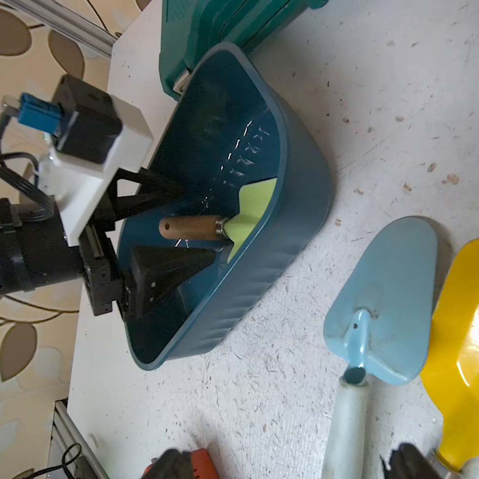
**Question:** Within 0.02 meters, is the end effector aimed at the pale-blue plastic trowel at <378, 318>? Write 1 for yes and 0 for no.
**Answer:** 0

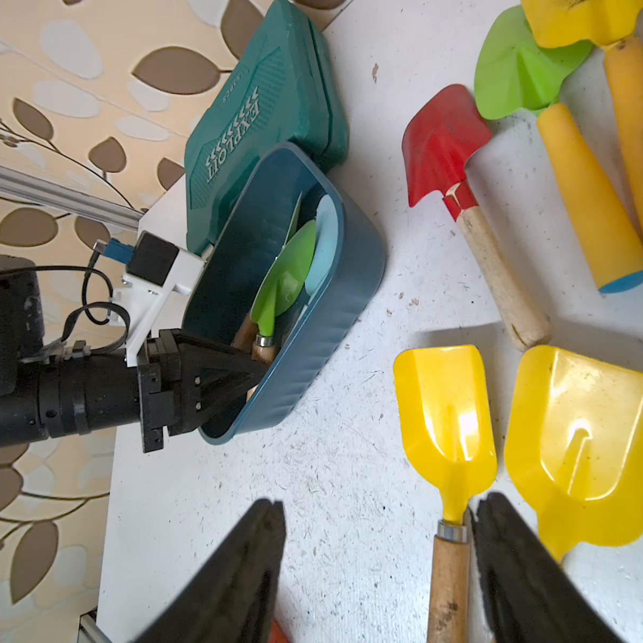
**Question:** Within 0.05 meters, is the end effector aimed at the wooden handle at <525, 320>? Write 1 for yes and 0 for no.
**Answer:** 0

